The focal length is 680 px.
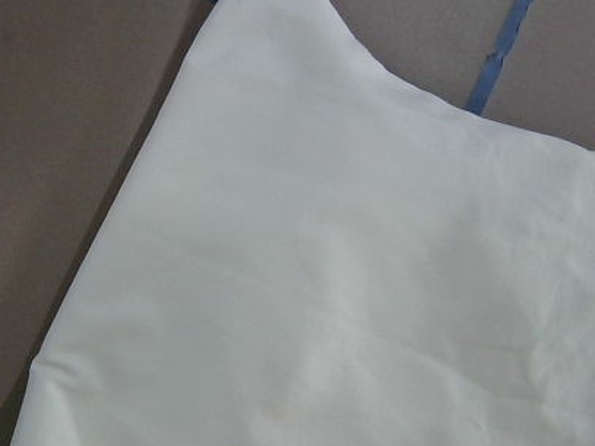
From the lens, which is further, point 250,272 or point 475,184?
point 475,184

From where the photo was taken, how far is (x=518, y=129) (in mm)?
351

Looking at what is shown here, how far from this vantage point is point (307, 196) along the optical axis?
1.008ft

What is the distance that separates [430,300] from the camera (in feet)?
1.085

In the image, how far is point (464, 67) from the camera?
1.122 ft

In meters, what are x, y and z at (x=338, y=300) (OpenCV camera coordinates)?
(0.018, 0.035, 0.312)

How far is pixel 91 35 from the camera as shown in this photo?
0.273 m

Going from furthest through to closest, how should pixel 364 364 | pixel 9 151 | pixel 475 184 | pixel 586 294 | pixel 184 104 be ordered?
pixel 586 294 > pixel 475 184 > pixel 364 364 > pixel 184 104 > pixel 9 151

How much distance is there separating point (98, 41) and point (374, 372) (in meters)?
0.191

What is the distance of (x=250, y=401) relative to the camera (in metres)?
0.296

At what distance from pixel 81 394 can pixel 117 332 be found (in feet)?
0.091

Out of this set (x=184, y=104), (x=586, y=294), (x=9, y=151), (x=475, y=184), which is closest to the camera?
(x=9, y=151)

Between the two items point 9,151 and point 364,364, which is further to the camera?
point 364,364

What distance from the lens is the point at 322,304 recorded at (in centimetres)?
30.9

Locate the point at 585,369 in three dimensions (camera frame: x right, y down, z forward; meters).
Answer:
(0.148, 0.075, 0.365)

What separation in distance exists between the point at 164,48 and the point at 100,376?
139 mm

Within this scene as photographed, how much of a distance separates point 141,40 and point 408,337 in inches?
7.14

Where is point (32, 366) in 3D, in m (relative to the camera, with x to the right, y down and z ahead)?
(-0.104, 0.057, 0.263)

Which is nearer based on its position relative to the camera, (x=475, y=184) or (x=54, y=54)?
(x=54, y=54)

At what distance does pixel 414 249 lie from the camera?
32.8cm

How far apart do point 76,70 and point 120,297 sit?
0.095 meters

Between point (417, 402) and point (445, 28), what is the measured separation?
0.594 feet

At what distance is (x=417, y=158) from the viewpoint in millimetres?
329
